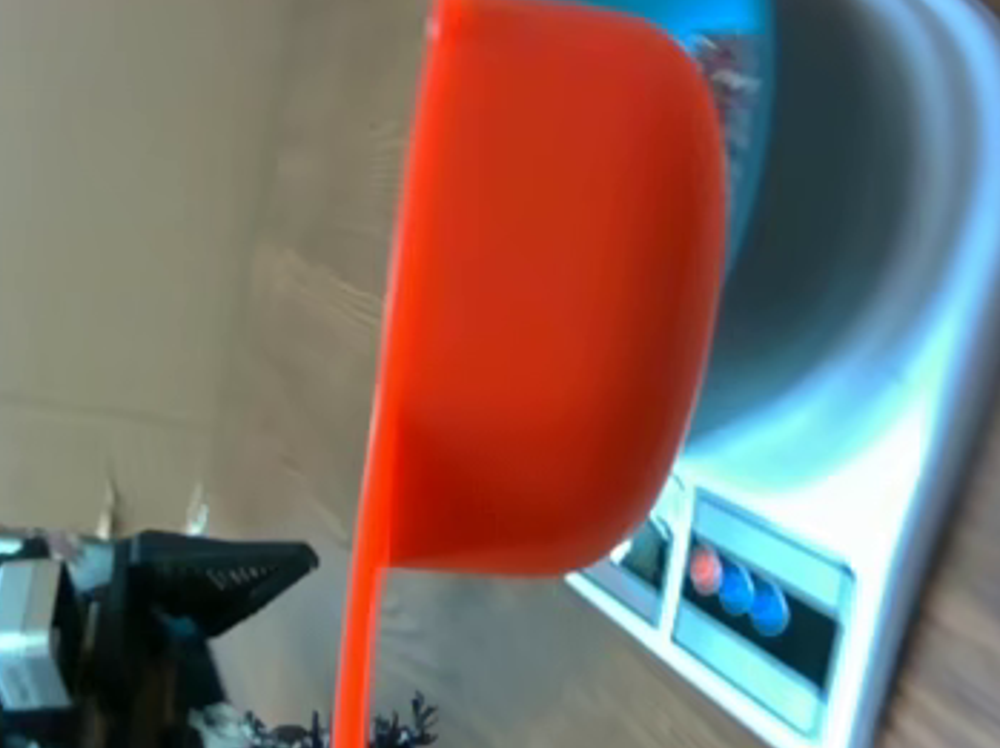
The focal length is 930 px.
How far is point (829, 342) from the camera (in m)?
0.226
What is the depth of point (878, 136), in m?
0.205
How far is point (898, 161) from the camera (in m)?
0.211
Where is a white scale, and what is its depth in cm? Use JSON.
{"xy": [760, 586], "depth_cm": 27.7}
